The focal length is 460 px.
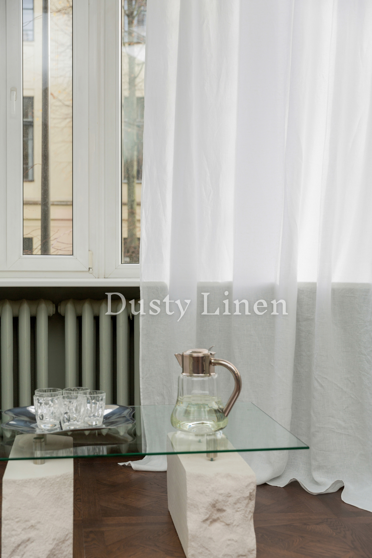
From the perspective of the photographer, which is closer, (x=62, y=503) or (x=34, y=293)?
(x=62, y=503)

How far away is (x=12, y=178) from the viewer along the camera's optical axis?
6.35ft

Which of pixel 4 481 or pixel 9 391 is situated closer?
pixel 4 481

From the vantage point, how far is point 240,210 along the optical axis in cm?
175

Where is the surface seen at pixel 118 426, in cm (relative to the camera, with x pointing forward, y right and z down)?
(124, -18, 40)

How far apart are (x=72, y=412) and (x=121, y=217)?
1.02m

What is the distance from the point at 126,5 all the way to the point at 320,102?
95cm

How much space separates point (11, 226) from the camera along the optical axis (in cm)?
195

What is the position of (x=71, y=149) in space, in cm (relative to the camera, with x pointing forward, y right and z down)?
(198, -49, -56)

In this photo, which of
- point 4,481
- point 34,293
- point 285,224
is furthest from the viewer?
point 34,293

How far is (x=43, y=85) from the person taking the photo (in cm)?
196

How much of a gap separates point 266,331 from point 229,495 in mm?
750

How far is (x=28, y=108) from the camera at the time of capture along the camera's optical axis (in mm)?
1952

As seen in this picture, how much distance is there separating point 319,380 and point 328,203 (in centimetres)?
66

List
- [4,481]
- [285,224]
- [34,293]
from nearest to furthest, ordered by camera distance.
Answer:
[4,481], [285,224], [34,293]

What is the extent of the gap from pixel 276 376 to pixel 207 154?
87 cm

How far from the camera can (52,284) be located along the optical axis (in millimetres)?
1869

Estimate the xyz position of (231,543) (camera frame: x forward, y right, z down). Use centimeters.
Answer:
(112, 11, 64)

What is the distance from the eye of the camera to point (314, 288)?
1.77 metres

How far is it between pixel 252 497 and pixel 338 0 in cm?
173

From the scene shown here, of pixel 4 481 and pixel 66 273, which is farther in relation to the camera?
pixel 66 273

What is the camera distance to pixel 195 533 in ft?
3.68

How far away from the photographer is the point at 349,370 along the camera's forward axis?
1766 mm
